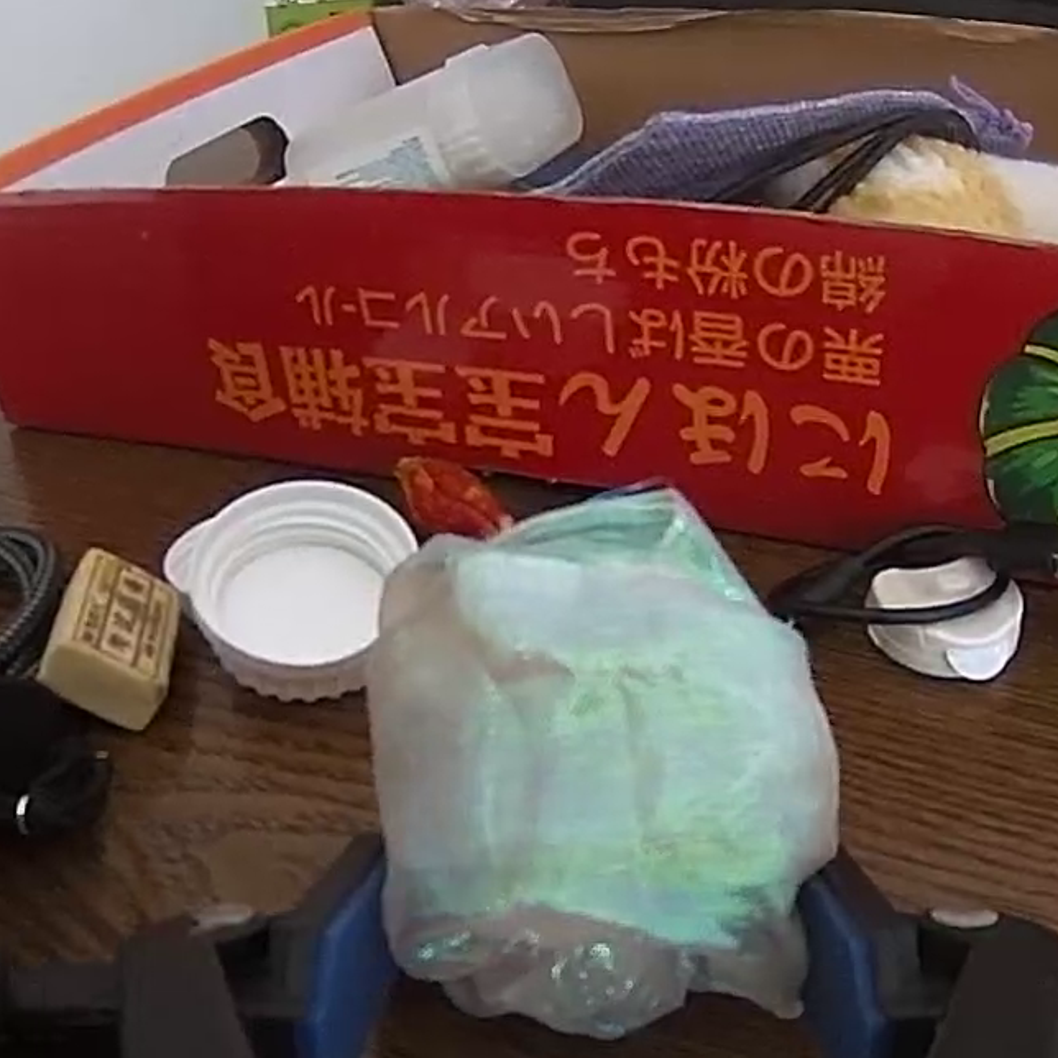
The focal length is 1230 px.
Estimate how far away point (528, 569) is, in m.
0.13
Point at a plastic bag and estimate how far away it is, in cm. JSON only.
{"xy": [603, 749], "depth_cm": 11.8}
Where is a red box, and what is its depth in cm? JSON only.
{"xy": [822, 378], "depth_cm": 22.0}
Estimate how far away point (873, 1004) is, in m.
0.09
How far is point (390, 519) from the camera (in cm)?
22.3
